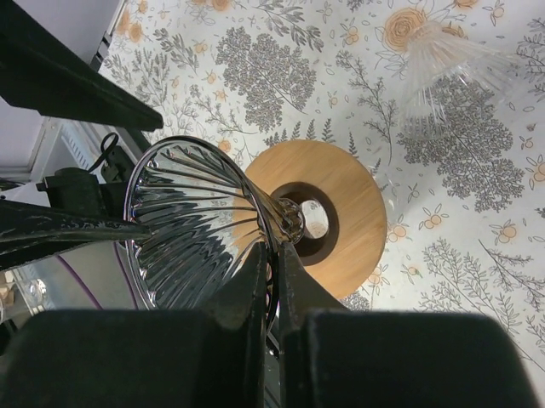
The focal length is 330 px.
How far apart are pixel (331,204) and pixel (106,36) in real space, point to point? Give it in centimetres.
~57.1 centimetres
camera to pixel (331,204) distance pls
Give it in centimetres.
~22.6 centimetres
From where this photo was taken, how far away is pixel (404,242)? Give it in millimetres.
~344 millimetres
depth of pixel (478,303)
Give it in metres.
~0.316 metres
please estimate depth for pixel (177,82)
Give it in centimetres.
~48.0 centimetres
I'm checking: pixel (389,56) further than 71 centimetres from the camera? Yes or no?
no
